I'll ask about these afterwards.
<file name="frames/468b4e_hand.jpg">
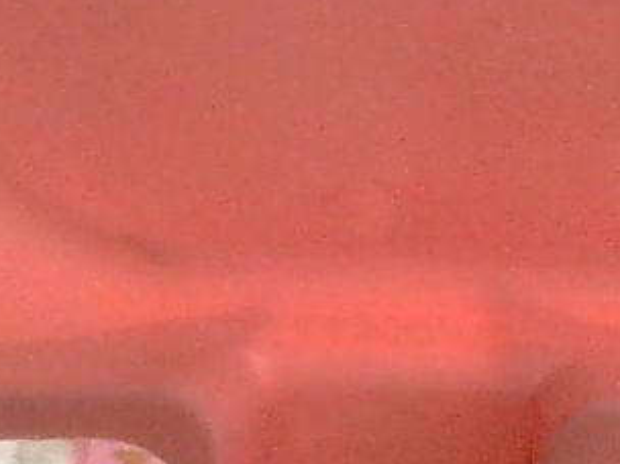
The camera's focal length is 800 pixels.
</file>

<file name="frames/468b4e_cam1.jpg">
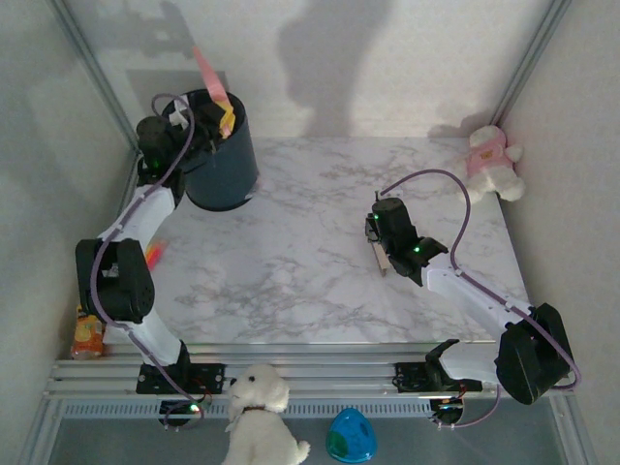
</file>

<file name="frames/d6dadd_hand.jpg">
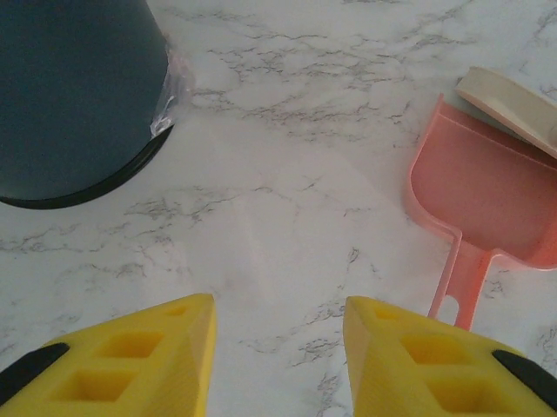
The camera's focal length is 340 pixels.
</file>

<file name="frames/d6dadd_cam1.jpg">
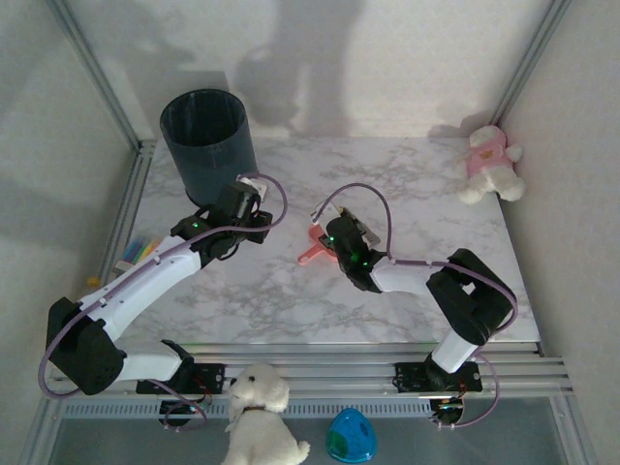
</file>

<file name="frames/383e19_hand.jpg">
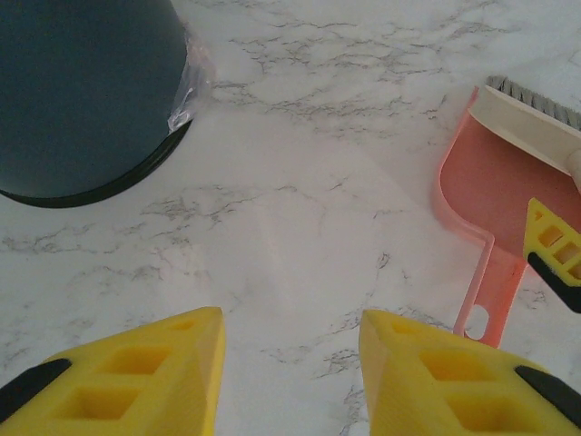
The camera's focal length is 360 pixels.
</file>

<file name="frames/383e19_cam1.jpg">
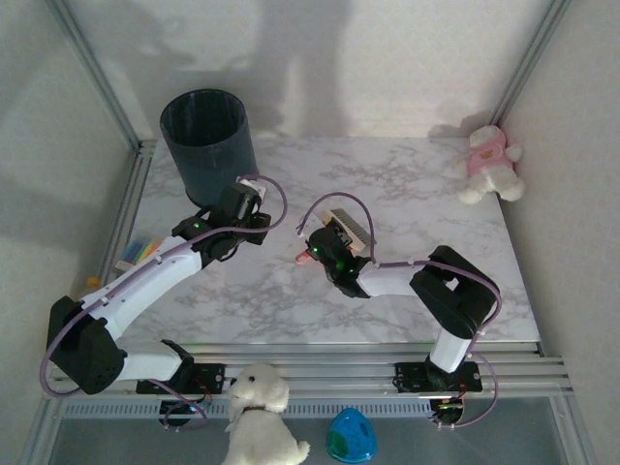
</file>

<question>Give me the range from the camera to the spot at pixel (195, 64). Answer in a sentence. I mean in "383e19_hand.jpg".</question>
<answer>The spot at pixel (195, 64) lies at roughly 30.6 centimeters from the camera.</answer>
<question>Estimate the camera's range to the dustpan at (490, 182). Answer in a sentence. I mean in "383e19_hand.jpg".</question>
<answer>The camera sees the dustpan at (490, 182) at a depth of 28.8 centimeters.</answer>
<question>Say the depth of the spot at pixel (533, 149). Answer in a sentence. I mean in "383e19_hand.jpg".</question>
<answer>The picture puts the spot at pixel (533, 149) at a depth of 24.8 centimeters.</answer>
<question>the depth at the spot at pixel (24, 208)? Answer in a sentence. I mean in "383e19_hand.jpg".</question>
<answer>Seen from the camera, the spot at pixel (24, 208) lies at a depth of 30.8 centimeters.</answer>
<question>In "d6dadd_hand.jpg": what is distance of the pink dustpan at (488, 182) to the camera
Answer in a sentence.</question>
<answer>Relative to the camera, the pink dustpan at (488, 182) sits at a depth of 29.9 centimeters.</answer>
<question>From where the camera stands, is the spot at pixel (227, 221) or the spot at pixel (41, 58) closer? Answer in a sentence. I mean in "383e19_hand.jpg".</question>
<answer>In the comparison between the spot at pixel (227, 221) and the spot at pixel (41, 58), the closer to the camera is the spot at pixel (41, 58).</answer>
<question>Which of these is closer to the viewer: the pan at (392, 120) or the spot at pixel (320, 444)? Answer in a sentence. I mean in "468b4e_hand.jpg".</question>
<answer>Weighing the pan at (392, 120) against the spot at pixel (320, 444) for camera distance, the nearer is the spot at pixel (320, 444).</answer>
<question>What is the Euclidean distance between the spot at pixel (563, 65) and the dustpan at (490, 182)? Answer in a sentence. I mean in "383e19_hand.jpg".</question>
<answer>Between the spot at pixel (563, 65) and the dustpan at (490, 182), the distance is 13.5 centimeters.</answer>
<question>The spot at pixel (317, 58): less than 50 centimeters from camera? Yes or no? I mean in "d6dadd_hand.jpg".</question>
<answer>yes</answer>
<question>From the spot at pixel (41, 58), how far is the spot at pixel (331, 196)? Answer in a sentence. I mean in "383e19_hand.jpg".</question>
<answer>As the crow flies, the spot at pixel (41, 58) to the spot at pixel (331, 196) is 20.9 centimeters.</answer>
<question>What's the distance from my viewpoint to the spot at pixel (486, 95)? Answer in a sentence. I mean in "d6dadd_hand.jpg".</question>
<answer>From where the picture was taken, the spot at pixel (486, 95) is about 25.4 centimeters away.</answer>
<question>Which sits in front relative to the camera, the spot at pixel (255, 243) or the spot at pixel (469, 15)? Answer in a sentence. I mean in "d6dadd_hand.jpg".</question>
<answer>Of the spot at pixel (469, 15) and the spot at pixel (255, 243), the one nearer the lens is the spot at pixel (255, 243).</answer>
